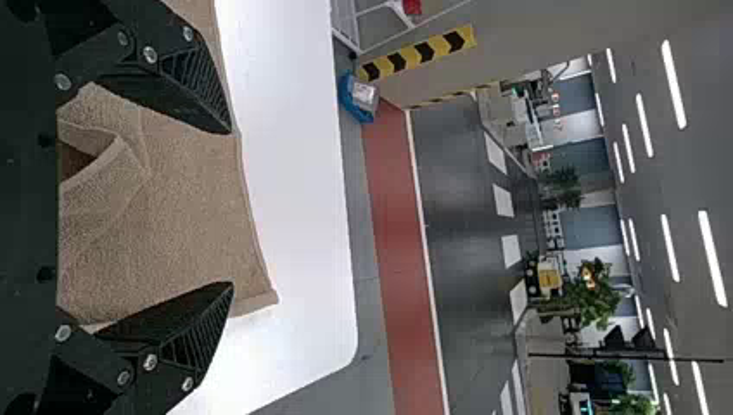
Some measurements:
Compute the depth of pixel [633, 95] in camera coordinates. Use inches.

Somewhere near 306.8 in.

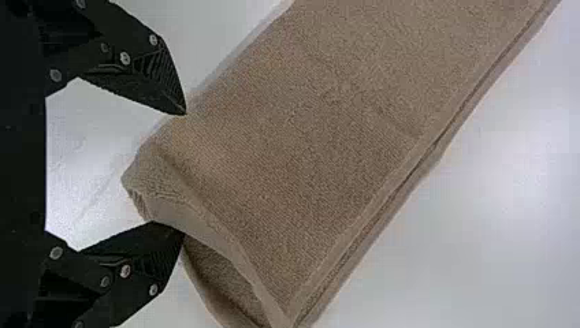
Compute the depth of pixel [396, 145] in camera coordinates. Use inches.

Somewhere near 10.2 in.

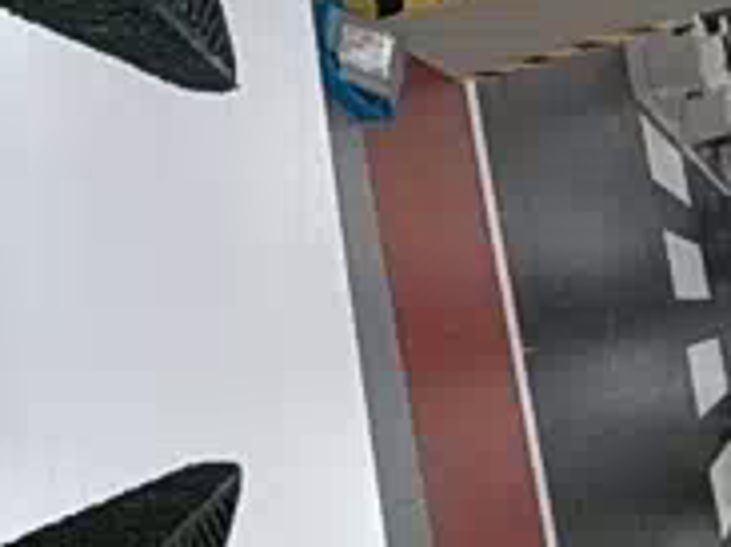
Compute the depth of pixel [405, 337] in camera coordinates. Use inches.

Somewhere near 94.7 in.

